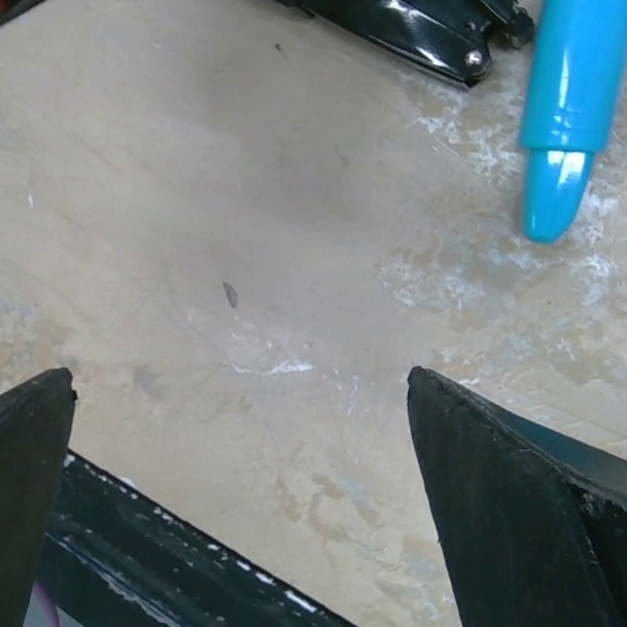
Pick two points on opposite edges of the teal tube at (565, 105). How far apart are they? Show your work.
Real size ≈ 3.0 cm
Endpoints: (527, 97), (612, 116)
Apparent size = sqrt((612 - 527)^2 + (116 - 97)^2) = 87 px
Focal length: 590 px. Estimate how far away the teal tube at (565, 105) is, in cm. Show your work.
Distance = focal length * real size / apparent size = 590 * 3.0 / 87 = 20.3 cm
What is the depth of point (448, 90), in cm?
25.5
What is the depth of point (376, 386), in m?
0.29
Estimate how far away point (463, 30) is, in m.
0.23
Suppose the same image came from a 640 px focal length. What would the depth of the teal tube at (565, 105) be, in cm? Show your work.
Distance = focal length * real size / apparent size = 640 * 3.0 / 87 = 22.1 cm
